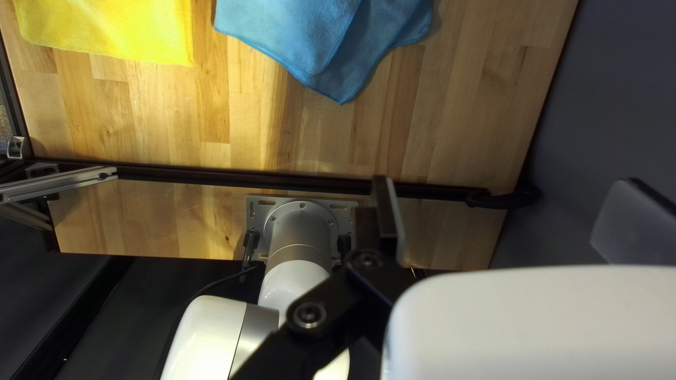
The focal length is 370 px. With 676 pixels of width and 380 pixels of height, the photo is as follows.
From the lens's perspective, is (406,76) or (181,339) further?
(406,76)

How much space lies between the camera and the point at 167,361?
343 mm

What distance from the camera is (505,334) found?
0.065 m

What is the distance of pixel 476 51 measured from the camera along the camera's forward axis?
0.542m

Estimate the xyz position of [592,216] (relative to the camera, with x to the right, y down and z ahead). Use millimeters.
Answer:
(321, 28, 470)

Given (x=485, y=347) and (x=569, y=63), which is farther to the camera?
(x=569, y=63)

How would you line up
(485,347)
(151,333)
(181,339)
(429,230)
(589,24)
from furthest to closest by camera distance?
(151,333)
(429,230)
(589,24)
(181,339)
(485,347)

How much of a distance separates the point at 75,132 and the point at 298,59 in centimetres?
34.6

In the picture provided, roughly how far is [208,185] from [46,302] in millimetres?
549

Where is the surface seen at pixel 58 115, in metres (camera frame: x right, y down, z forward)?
(-0.401, -0.113, 0.534)

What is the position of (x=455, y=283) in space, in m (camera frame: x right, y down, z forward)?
(0.024, 0.018, 0.075)

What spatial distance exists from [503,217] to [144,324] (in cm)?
81.7

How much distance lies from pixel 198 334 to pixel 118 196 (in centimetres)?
35.3

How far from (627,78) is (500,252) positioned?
0.342 meters

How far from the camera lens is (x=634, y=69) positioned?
0.421 meters

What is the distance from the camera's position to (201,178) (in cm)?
57.6

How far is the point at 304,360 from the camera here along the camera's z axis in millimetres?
85

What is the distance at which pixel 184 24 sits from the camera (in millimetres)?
493

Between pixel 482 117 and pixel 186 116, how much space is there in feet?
1.477

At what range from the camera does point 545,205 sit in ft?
1.836

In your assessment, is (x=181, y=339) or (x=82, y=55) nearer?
(x=181, y=339)

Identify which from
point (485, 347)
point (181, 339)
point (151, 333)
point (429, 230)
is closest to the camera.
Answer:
point (485, 347)

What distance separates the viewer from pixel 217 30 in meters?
0.494
